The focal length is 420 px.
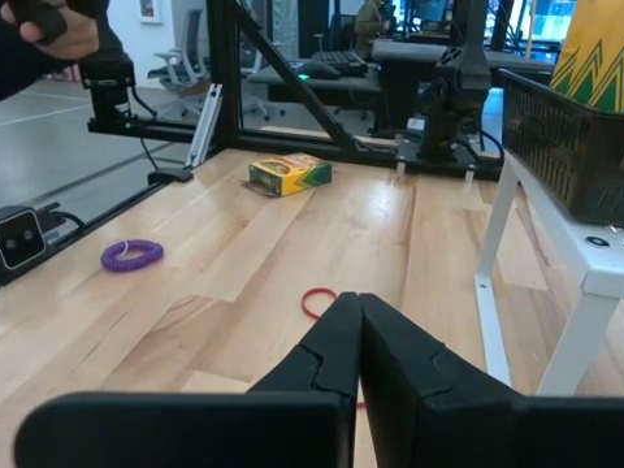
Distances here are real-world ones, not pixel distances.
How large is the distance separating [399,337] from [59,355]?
302 mm

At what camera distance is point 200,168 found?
658 mm

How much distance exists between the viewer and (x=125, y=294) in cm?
36.5

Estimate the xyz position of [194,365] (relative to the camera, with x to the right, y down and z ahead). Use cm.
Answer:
(-8.2, 9.2, 29.6)

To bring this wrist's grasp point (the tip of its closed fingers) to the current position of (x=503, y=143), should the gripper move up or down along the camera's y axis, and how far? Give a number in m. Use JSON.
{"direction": "up", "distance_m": 0.082}

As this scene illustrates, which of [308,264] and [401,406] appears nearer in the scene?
[401,406]

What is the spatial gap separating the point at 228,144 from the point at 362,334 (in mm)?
714

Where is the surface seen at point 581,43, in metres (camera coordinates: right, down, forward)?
(0.136, -0.096, 0.208)

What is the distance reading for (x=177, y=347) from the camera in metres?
0.31

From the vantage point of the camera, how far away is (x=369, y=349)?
3.40 inches

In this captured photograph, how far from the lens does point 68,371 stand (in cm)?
28.8

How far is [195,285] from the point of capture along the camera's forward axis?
381 mm

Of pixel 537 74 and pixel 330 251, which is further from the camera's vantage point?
pixel 537 74

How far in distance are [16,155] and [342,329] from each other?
3091mm

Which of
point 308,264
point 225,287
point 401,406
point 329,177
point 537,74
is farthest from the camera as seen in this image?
point 537,74

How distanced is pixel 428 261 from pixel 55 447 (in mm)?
424

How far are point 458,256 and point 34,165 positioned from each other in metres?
2.66

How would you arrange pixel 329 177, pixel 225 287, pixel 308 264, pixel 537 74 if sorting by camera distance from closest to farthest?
pixel 225 287 → pixel 308 264 → pixel 329 177 → pixel 537 74

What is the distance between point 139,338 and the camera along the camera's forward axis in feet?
1.04

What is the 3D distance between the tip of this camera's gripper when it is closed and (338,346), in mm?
35

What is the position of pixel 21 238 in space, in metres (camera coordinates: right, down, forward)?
(-0.257, 0.004, 0.378)

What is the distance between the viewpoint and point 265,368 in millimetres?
296

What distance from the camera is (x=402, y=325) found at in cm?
8.4

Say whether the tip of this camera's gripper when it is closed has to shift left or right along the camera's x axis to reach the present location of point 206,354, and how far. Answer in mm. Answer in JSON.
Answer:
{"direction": "left", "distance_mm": 90}

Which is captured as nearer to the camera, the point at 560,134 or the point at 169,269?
the point at 560,134

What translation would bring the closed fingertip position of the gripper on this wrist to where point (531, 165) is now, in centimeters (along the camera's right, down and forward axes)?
(11.4, -5.9, 13.3)

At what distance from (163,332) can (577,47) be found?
324 mm
